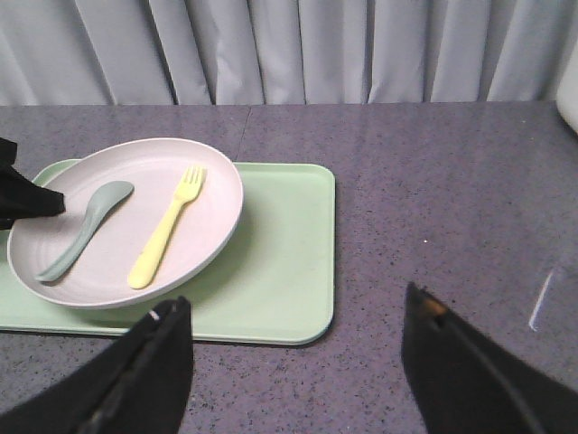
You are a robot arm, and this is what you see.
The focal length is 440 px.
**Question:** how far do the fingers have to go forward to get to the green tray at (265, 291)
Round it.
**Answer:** 10in.

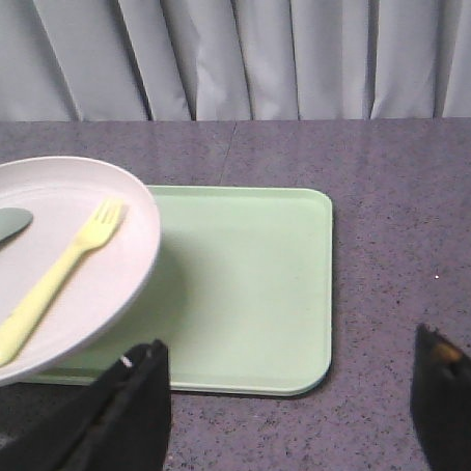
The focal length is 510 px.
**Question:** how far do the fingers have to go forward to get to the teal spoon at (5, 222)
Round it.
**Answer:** 13in.

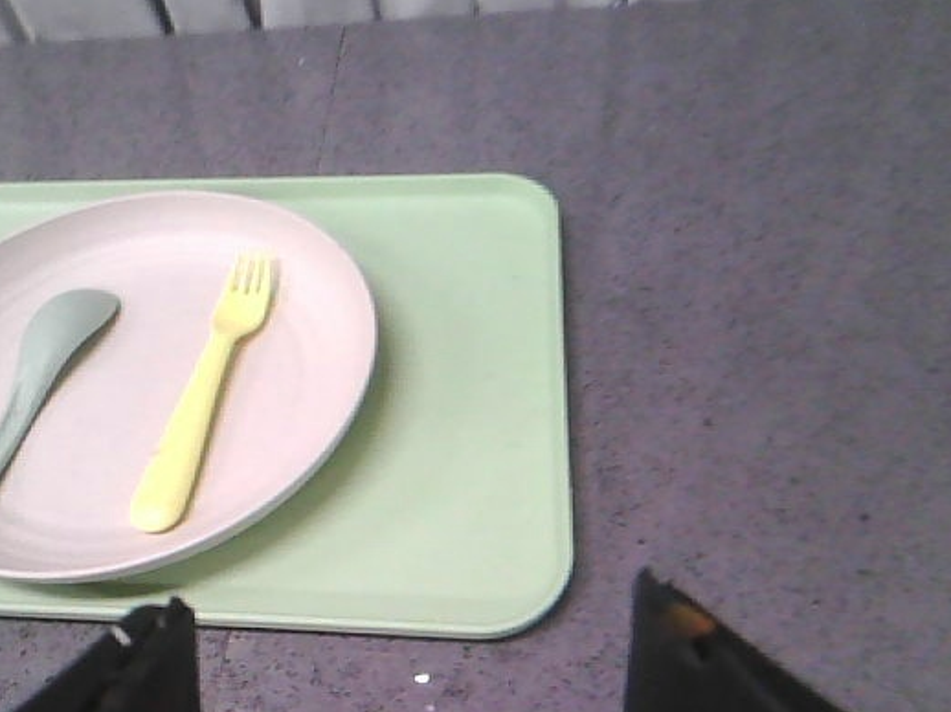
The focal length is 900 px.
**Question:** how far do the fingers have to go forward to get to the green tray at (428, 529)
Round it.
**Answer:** 9in.

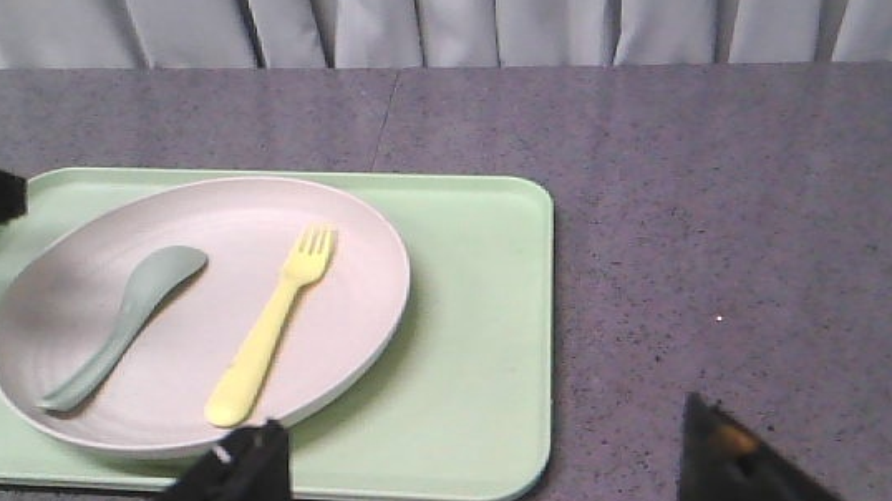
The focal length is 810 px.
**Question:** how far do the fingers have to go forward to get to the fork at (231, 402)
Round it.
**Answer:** 11in.

